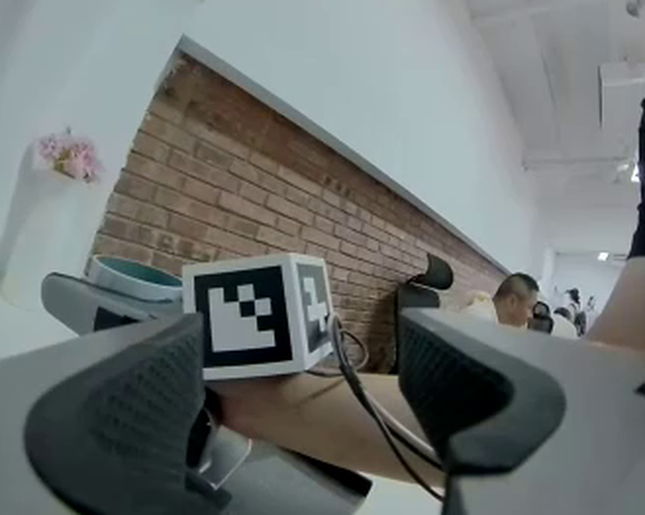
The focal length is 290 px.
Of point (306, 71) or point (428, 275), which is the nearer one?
point (306, 71)

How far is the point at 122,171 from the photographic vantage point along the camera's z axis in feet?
2.022

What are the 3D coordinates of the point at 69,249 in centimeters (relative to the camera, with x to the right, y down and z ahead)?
(-44.7, 1.1, 43.7)

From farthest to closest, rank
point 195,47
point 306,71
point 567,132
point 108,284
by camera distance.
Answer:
1. point 567,132
2. point 306,71
3. point 195,47
4. point 108,284

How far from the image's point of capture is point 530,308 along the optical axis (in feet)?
3.859

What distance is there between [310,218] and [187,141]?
0.510m

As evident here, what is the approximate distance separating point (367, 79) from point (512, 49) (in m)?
1.796

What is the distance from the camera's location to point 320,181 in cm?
105.5

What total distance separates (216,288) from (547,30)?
9.250 feet

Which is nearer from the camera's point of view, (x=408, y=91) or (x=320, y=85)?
(x=320, y=85)

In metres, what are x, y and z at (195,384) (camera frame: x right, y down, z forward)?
(-0.039, 0.042, 0.090)

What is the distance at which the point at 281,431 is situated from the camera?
0.654 ft

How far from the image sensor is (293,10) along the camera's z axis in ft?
2.178

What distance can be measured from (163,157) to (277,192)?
378 millimetres

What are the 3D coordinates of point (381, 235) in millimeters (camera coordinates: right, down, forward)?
(277, -97, 1395)

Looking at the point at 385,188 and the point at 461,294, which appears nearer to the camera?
the point at 385,188

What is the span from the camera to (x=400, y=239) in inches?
59.76

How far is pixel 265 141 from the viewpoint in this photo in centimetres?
86.0

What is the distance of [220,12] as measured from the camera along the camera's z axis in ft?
1.758

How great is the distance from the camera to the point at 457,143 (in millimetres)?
1567

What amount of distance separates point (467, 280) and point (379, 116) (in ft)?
5.888

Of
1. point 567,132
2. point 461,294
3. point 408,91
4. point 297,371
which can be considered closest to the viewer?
point 297,371

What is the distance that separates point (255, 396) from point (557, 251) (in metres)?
4.951
